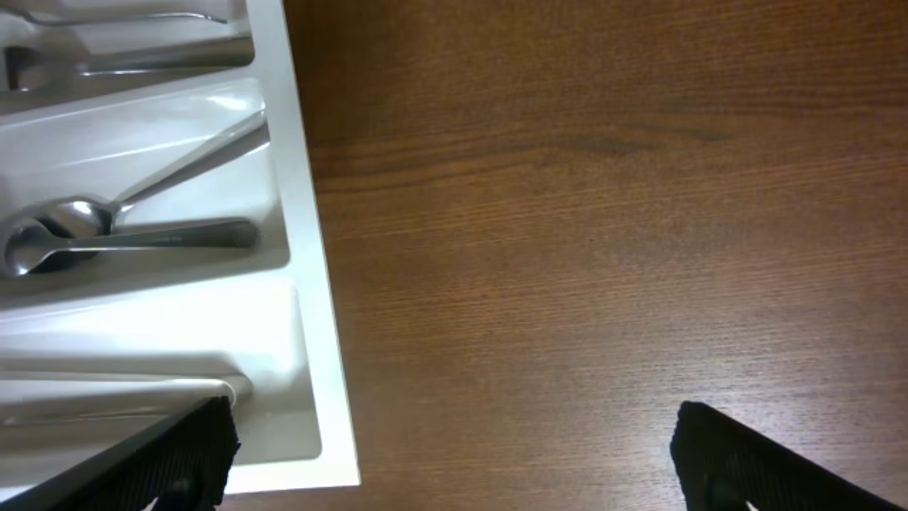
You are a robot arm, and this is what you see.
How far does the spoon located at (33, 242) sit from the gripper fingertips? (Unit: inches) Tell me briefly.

Something like 13.5 in.

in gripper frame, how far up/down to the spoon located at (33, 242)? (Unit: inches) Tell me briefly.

Shift 1.8 in down.

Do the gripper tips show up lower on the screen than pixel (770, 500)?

No.

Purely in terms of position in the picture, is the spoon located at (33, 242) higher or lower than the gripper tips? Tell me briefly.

The spoon located at (33, 242) is higher in the picture.

